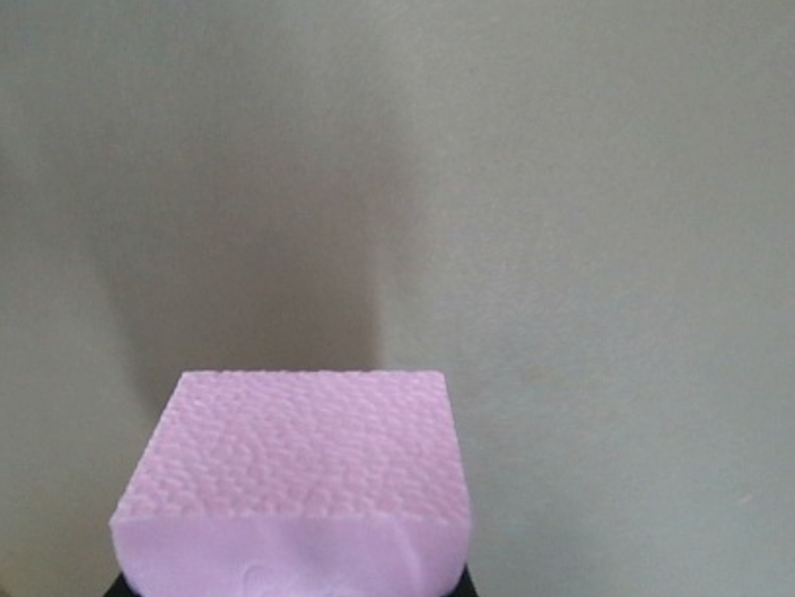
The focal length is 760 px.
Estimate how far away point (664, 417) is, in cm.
23.5
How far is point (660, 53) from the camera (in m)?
0.208
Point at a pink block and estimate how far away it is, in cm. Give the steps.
Position in the image: (292, 517)
Edge pixels: (124, 571), (461, 571)
Size in the image = 461 - 124 = 337 px
Actual size ≈ 5.7 cm
Distance = focal length * actual size / size in the image = 760 * 5.7 / 337 = 12.9 cm
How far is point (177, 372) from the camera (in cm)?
23.0
